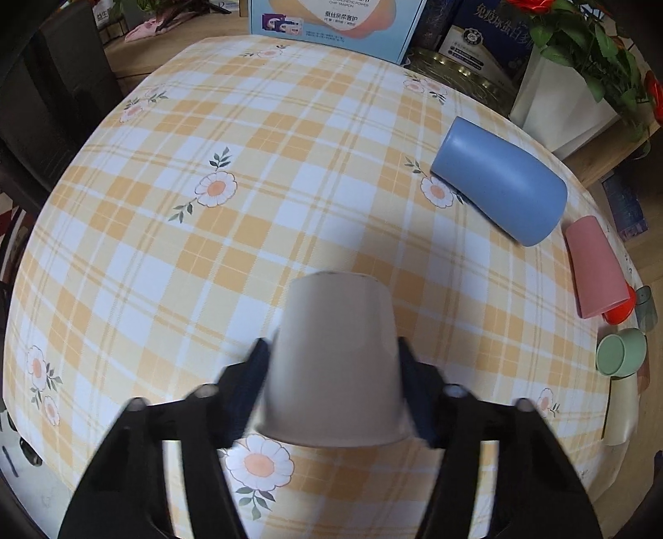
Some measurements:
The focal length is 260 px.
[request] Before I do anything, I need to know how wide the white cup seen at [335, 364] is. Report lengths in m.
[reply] 0.052 m
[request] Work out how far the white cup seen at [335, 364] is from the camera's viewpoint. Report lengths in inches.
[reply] 3.3 in
